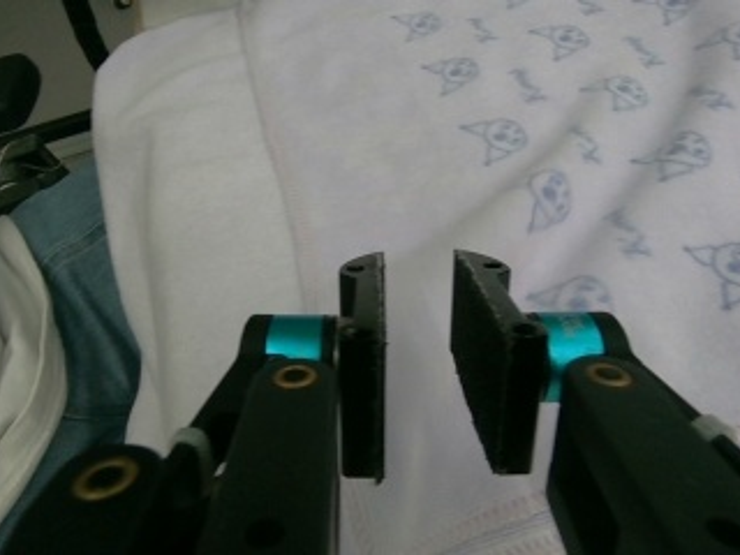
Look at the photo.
Of the surface at [144, 220] and the surface at [373, 241], the lower depth value goes to the surface at [373, 241].
As for the surface at [128, 475] and the surface at [482, 142], the farther away is the surface at [482, 142].
In this photo, of the surface at [1, 484] and the surface at [611, 440], the more distant one is the surface at [1, 484].
